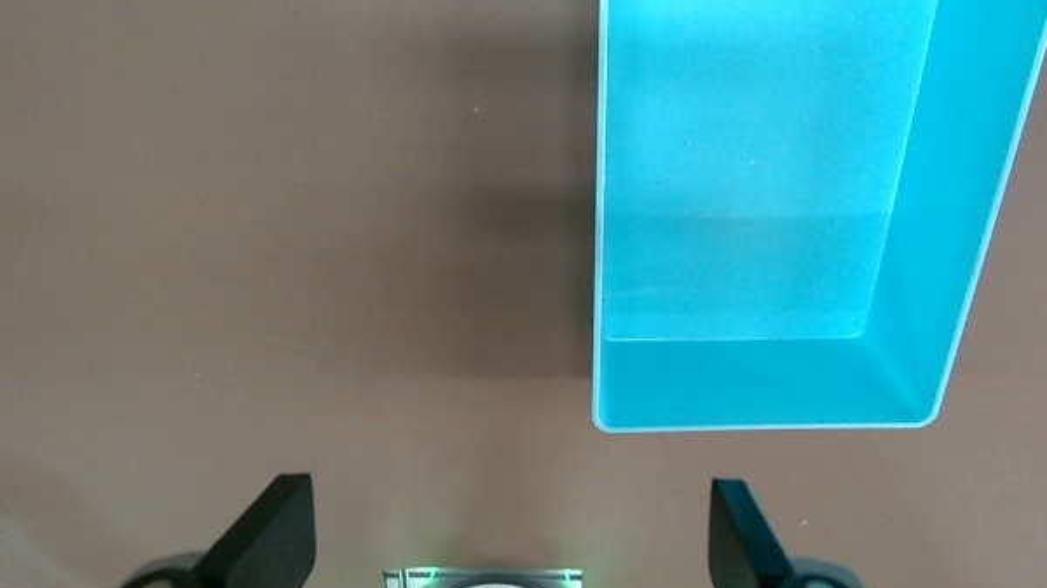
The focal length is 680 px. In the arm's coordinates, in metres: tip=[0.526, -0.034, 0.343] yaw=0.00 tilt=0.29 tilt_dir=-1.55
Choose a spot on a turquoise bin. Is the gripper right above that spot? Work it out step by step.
Turquoise bin: pixel (821, 82)
Where the gripper would land: (537, 140)
Gap right in the image ~ 0.197 m
Gap up in the image ~ 0.039 m
Image right, in the arm's axes = (cos(yaw), sin(yaw)) = (cos(0.00), sin(0.00)) = (1.000, 0.000)
Image up, in the arm's axes = (-sin(yaw), cos(yaw)) = (0.000, 1.000)
Move = gap right * image right + gap up * image up = 0.197 * (1.000, 0.000) + 0.039 * (0.000, 1.000) = (0.197, 0.039) m
New position = tip + move = (0.526, -0.034) + (0.197, 0.039) = (0.723, 0.005) m
Distance to move = sqrt(0.197**2 + 0.039**2) = 0.201 m
Lined up (within 0.02 m)? 0.201 >= 0.02, so no
